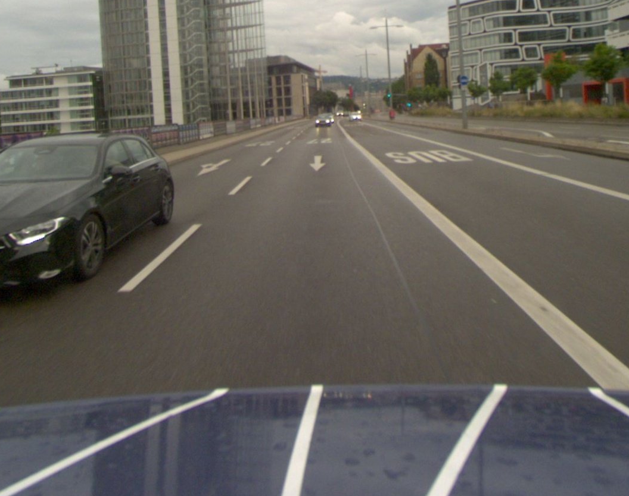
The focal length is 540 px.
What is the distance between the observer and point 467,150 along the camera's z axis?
17.0 meters

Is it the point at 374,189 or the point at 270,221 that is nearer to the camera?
the point at 270,221

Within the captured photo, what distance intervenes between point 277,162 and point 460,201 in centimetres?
1048

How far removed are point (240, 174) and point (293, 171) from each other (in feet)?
4.98

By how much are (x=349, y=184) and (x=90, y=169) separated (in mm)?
5410

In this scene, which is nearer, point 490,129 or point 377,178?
point 377,178

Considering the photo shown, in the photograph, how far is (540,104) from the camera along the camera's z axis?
49.3m

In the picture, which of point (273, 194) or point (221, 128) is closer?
point (273, 194)

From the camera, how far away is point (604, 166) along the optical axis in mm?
12013

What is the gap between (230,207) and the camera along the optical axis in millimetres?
10052

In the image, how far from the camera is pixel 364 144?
20.7 m

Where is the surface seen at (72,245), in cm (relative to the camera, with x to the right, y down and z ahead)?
(-223, -5, 517)

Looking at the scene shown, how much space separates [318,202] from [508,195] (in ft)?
10.3

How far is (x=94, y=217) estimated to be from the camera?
217 inches

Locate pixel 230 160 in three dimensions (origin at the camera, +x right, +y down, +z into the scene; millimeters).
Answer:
(-3104, -3255, 19908)

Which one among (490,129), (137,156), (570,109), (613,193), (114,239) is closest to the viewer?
(114,239)

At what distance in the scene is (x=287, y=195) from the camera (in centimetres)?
1114

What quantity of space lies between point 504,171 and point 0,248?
10170 mm

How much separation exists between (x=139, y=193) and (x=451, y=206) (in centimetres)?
454

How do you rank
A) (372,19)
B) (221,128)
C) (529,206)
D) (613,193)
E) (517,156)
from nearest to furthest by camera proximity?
(529,206) → (613,193) → (517,156) → (221,128) → (372,19)

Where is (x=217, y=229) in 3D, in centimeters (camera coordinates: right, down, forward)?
(-145, -32, 829)

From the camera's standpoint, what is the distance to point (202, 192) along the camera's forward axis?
39.8 ft

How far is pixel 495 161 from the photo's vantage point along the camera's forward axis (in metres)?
13.7
